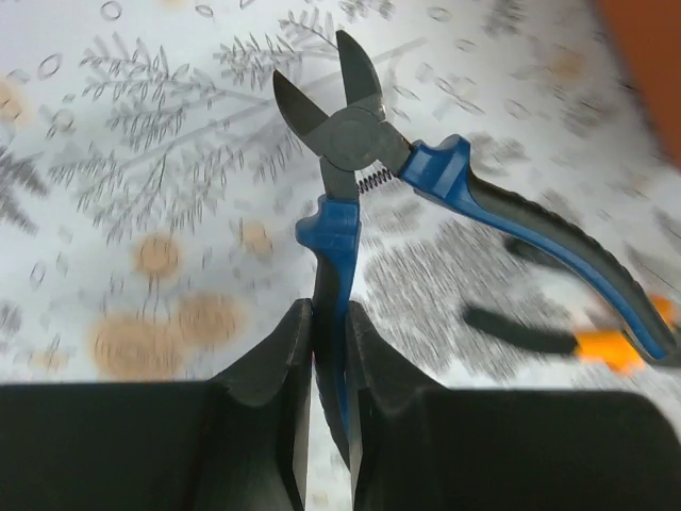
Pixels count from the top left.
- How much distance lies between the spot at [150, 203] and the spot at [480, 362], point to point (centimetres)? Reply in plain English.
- The segment joining the spot at [150, 203] and the spot at [480, 362] has a length of 18.2 cm.
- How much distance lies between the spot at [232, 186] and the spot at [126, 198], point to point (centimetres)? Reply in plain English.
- The segment joining the spot at [232, 186] and the spot at [126, 198] has a length of 4.6 cm.
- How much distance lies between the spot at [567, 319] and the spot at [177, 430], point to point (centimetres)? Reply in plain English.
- The segment joining the spot at [567, 319] and the spot at [177, 430] has a length of 22.8 cm.
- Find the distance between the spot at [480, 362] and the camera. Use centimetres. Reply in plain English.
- The z-distance from the camera to the spot at [480, 362] is 22.3 cm.
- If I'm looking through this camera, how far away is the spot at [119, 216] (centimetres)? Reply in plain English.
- In camera coordinates, the spot at [119, 216] has a depth of 17.9 cm.
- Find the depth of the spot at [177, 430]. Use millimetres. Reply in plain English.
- The depth of the spot at [177, 430] is 31 mm.
